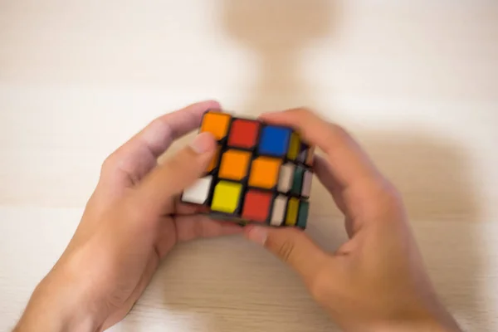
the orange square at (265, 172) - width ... 1.8 centimeters
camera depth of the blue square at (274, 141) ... 42.3 centimeters
